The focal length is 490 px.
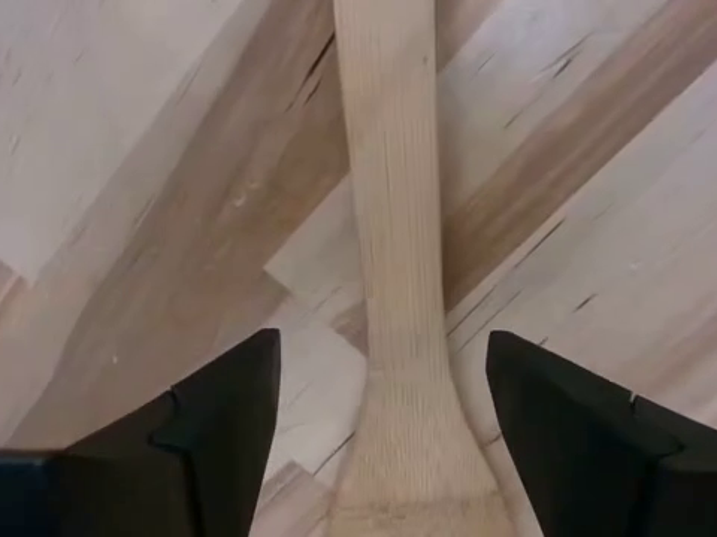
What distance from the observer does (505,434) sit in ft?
0.308

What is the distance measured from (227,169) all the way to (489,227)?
0.070m

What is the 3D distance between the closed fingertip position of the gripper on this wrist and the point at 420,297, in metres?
0.024

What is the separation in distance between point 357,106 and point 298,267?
46mm

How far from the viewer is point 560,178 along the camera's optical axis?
12.6cm

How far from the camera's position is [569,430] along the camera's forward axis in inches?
2.90

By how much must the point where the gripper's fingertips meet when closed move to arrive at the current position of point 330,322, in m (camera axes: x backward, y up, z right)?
(-0.027, 0.005, -0.013)

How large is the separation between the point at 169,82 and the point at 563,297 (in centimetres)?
11.8

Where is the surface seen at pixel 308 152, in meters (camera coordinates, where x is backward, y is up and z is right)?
(-0.124, 0.030, -0.013)

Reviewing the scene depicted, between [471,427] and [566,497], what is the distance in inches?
2.85

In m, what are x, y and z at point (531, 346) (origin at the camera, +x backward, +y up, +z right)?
(-0.095, -0.015, 0.033)

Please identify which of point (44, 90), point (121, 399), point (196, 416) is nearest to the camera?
point (196, 416)

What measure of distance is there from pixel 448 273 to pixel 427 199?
0.080ft

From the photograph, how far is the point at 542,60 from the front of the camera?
11.8cm

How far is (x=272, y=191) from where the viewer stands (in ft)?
0.418

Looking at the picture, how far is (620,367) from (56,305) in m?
0.164

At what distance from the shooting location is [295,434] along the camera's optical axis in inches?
5.80

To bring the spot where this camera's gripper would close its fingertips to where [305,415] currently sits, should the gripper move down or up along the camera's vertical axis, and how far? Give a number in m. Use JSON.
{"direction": "down", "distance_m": 0.025}

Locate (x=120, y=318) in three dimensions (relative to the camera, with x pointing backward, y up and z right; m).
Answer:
(-0.138, -0.015, -0.070)

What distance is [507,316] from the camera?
13.6cm

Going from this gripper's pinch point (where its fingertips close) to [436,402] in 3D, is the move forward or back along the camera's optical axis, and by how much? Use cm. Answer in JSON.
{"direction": "forward", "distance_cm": 2.7}

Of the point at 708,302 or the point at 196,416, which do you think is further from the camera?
the point at 708,302

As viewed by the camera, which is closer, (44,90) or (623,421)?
(623,421)

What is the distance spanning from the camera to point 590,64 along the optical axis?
0.118 m

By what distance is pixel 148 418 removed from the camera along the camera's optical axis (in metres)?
0.063

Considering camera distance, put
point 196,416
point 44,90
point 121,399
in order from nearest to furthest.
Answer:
1. point 196,416
2. point 44,90
3. point 121,399

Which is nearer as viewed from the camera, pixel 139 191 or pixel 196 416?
pixel 196 416
